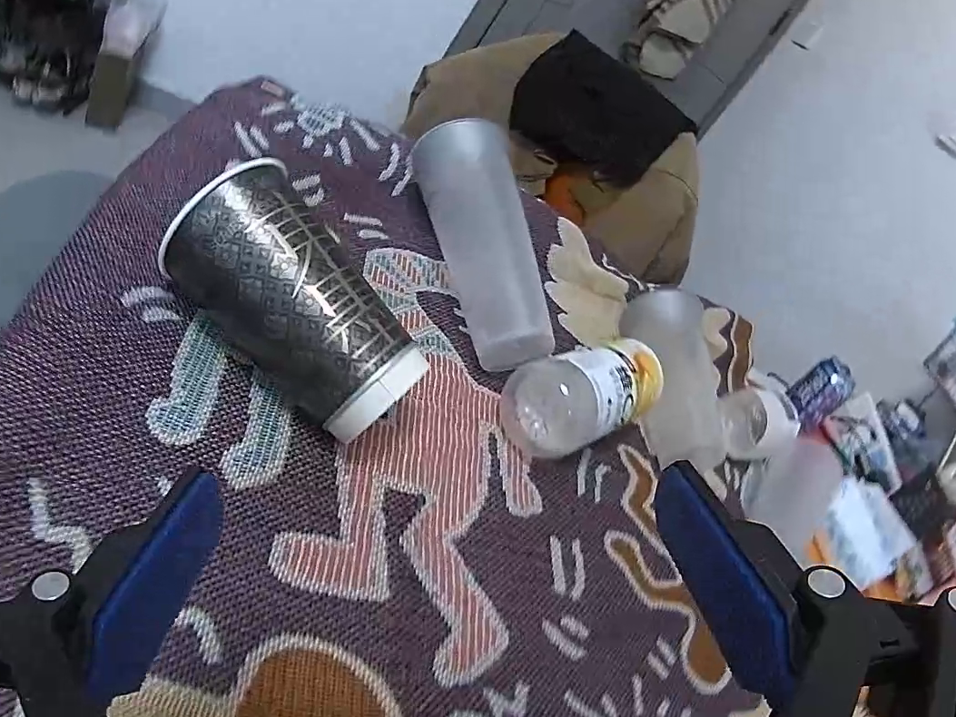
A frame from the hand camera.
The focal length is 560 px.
Question: If only the right half of the picture were kept, would the dark patterned paper cup be cropped out?
Answer: Yes.

Question: Say someone nudges the dark patterned paper cup straight toward the middle of the picture. Would it slide right or left?
Answer: Right.

